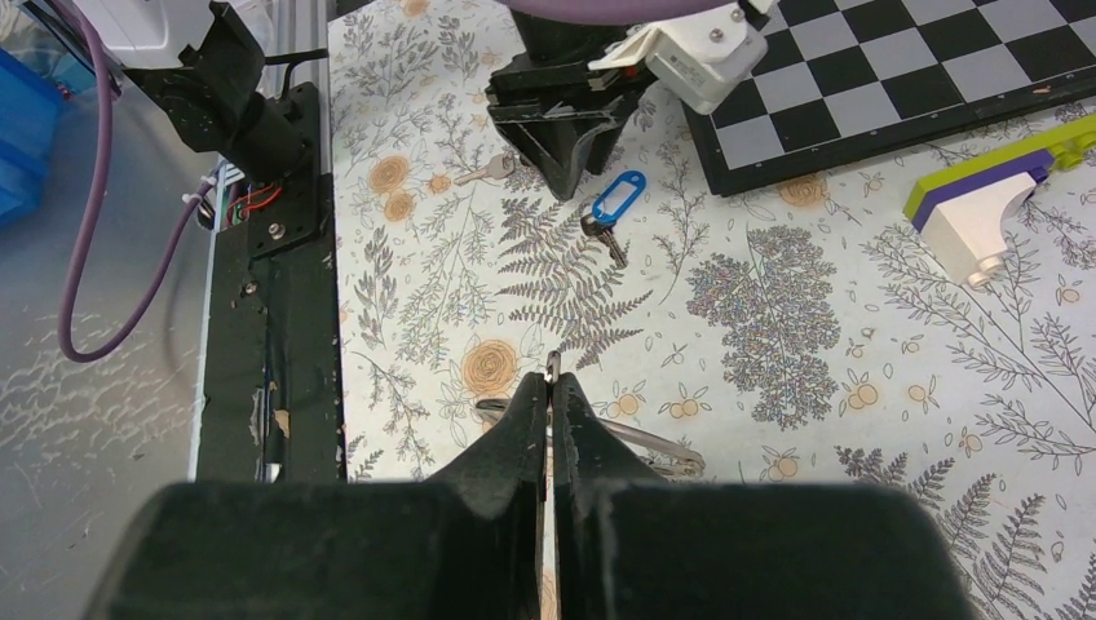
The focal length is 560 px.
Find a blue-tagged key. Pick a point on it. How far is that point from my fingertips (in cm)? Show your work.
Where the fingertips would meet: pixel (550, 385), depth: about 14.9 cm
Blue-tagged key: pixel (622, 194), depth: about 40.4 cm
Ahead = object depth - fingertip depth = 40.4 - 14.9 = 25.5 cm
Right of the fingertips: about 5.1 cm
Down from the fingertips: about -10.6 cm
Total distance = sqrt(ahead^2 + right^2 + down^2) = sqrt(25.5^2 + 5.1^2 + (-10.6)^2) = 28.1 cm
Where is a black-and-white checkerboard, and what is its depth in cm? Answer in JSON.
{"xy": [884, 74], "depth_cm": 36.1}
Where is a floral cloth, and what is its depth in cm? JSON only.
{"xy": [782, 341], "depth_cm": 33.0}
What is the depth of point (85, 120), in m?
0.679
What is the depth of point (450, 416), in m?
0.373
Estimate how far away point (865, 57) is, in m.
0.370
